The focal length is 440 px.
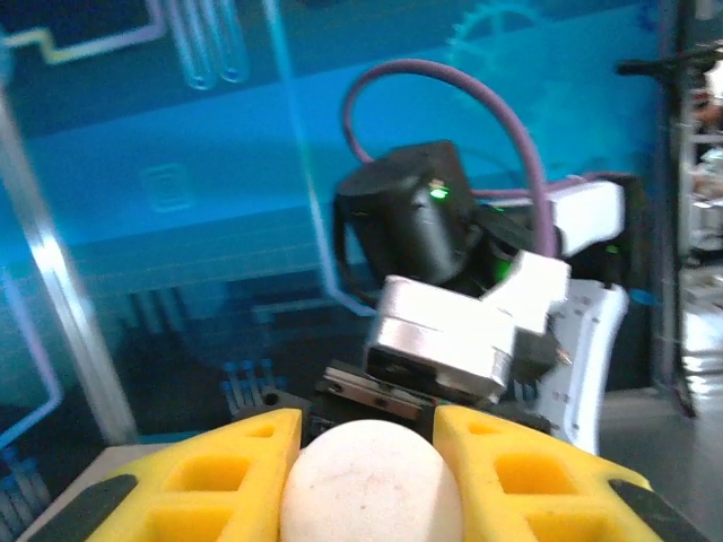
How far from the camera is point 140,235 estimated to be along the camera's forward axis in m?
0.767

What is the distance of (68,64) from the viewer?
2.252 ft

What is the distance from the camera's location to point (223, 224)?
74.2 centimetres

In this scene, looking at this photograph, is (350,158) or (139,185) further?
(139,185)

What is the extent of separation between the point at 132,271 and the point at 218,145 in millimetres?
289

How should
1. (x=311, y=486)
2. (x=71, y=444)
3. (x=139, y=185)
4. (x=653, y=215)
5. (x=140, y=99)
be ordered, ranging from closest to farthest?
(x=311, y=486)
(x=653, y=215)
(x=140, y=99)
(x=139, y=185)
(x=71, y=444)

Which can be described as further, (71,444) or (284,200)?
(71,444)

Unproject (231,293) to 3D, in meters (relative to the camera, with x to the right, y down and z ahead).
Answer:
(-0.232, 0.040, 0.781)

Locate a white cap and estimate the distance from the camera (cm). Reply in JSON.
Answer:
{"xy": [368, 488], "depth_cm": 6.8}

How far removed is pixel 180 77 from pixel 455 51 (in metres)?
0.417

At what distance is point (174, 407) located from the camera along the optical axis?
34.49 inches

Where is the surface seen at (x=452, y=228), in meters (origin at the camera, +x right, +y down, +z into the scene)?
(0.046, -0.021, 0.220)

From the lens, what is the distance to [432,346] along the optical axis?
5.60 inches

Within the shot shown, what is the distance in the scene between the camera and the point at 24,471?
2.318 feet

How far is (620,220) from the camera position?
43.7 centimetres

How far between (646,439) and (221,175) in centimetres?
77.1

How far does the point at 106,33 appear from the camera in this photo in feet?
2.181

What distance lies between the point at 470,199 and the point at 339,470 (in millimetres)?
204
